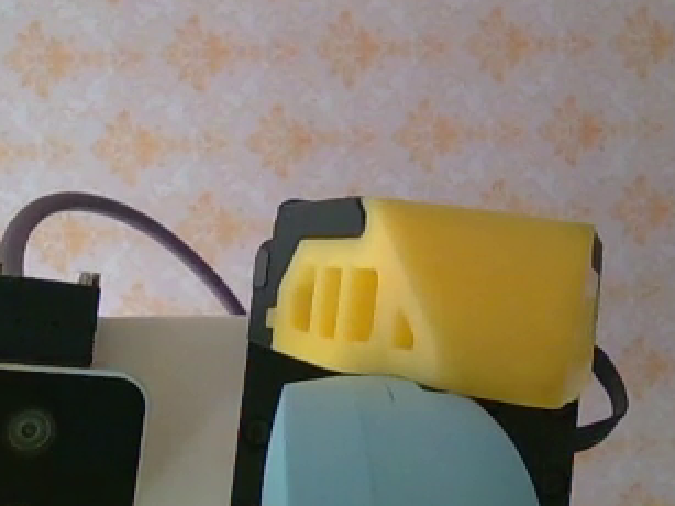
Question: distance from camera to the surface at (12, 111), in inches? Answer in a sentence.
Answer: The surface at (12, 111) appears at a camera distance of 28.4 inches.

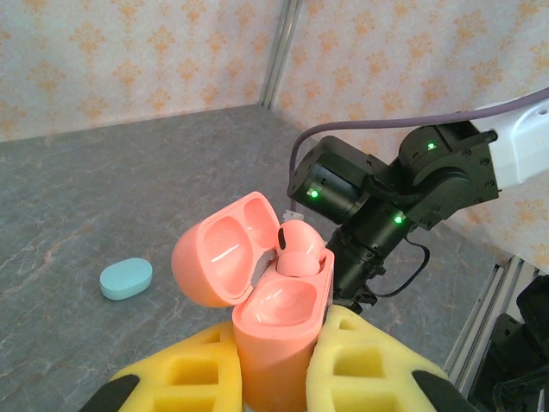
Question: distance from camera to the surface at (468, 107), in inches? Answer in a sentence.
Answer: The surface at (468, 107) appears at a camera distance of 26.9 inches.

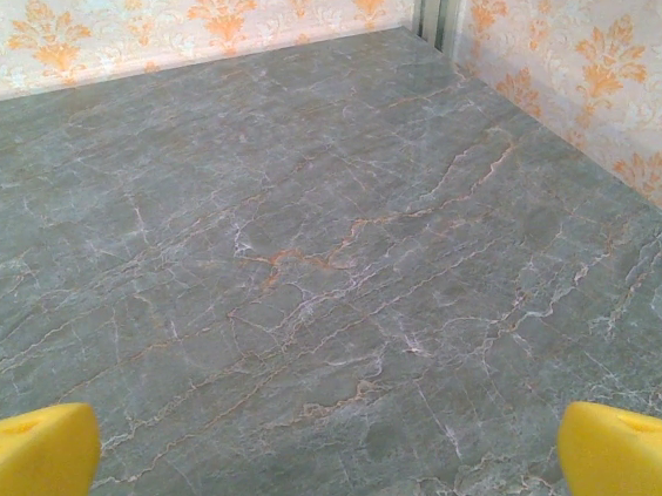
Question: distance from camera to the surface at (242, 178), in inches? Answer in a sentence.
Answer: The surface at (242, 178) appears at a camera distance of 11.2 inches.

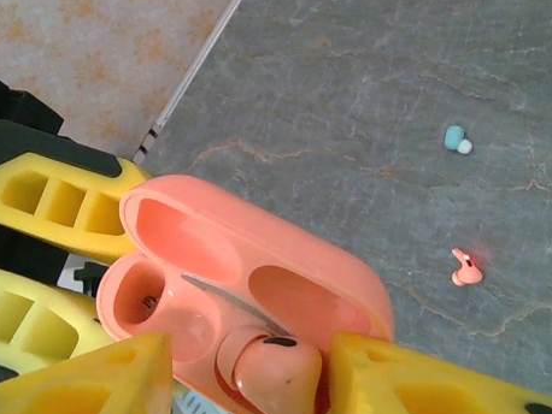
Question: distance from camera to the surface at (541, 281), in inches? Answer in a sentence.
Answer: The surface at (541, 281) appears at a camera distance of 14.3 inches.

